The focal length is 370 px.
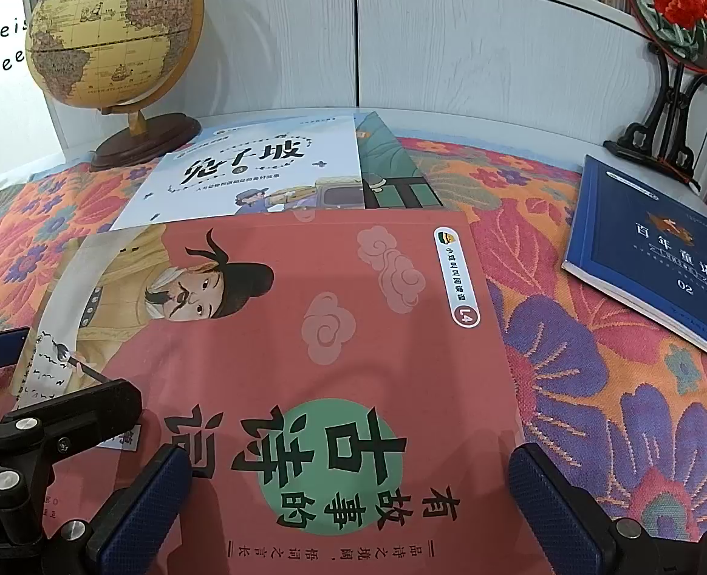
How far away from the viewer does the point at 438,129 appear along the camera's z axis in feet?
1.153

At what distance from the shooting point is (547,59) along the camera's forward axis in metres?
0.331

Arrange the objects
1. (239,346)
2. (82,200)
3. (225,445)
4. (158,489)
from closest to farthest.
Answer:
(158,489) < (225,445) < (239,346) < (82,200)

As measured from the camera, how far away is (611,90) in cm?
32.9

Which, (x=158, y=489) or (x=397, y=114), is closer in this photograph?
(x=158, y=489)

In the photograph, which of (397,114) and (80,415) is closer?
(80,415)

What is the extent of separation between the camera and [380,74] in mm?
389

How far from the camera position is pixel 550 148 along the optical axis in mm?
339

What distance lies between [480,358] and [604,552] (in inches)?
3.51

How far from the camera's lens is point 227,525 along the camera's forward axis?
0.092 metres

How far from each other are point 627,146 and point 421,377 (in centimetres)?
44.3

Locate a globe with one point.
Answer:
[113,27]

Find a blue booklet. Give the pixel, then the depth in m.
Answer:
[666,270], 0.172 m

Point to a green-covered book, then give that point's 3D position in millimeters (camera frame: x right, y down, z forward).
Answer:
(393, 172), at (26, -75, 236)

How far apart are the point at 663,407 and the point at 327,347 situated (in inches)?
5.88

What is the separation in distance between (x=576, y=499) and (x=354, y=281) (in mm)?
116

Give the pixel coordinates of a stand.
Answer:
[678,14]

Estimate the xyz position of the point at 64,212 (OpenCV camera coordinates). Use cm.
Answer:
(-25.0, -7.6, 25.2)

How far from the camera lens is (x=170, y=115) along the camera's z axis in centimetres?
38.6

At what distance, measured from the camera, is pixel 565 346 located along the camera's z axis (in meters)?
0.143

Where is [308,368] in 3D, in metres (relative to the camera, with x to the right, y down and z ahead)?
(-0.016, 0.028, 0.129)
